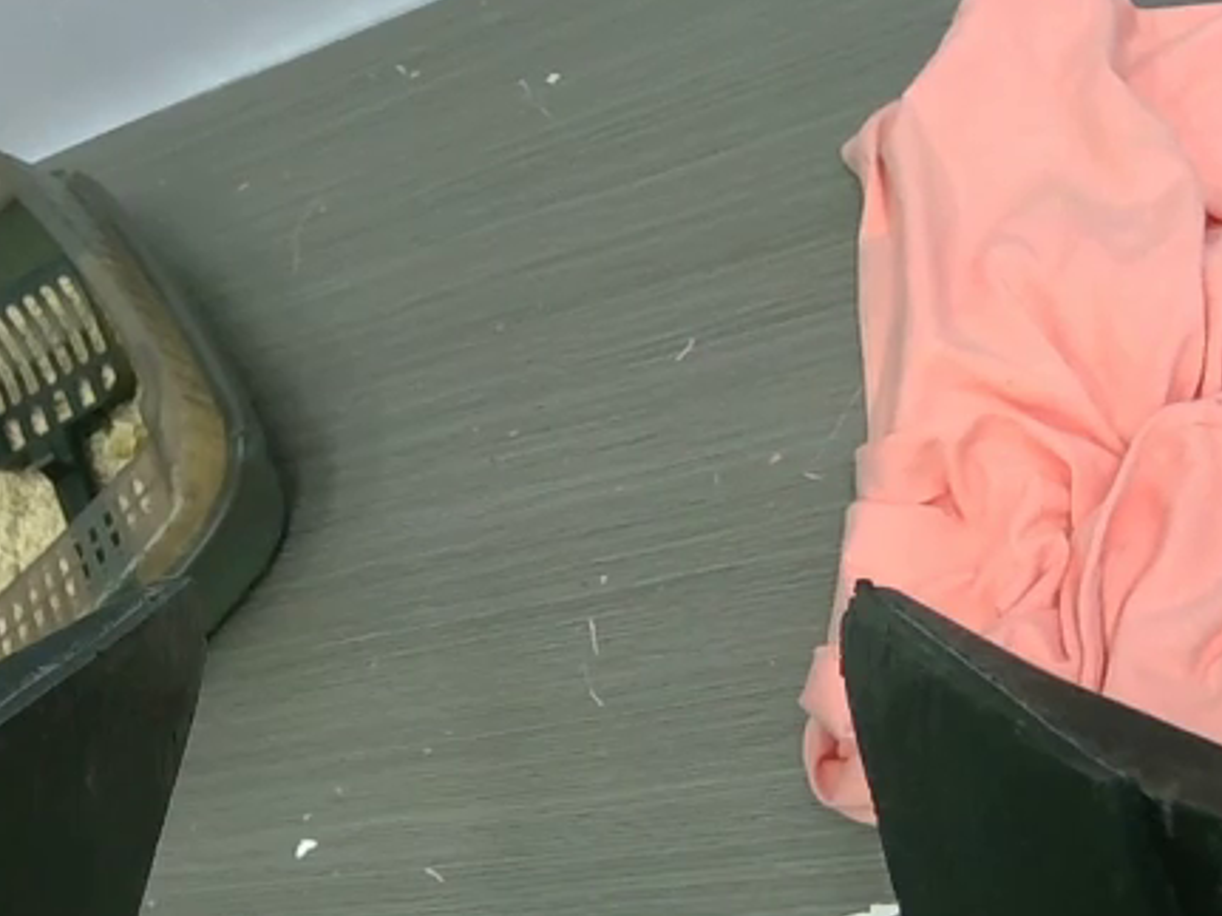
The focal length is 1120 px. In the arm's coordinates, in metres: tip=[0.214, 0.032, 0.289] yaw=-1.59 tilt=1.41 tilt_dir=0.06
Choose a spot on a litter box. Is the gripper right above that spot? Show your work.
Litter box: at (194, 509)
Going straight down, the gripper lands at: (879, 903)
Error right in the picture ≈ -0.254 m
Error up in the picture ≈ 0.167 m
Picture right, in the arm's axes = (cos(yaw), sin(yaw)) = (cos(-1.59), sin(-1.59)) = (-0.019, -1.000)
Picture up, in the arm's axes = (-sin(yaw), cos(yaw)) = (1.000, -0.019)
Move = error right × picture right + error up × picture up = -0.254 × (-0.019, -1.000) + 0.167 × (1.000, -0.019) = (0.172, 0.251) m
Target = tip + move = (0.214, 0.032) + (0.172, 0.251) = (0.386, 0.283) m
Distance to move = √(0.172² + 0.251²) = 0.304 m
Lined up (within 0.02 m)? 0.304 ≥ 0.02, so no
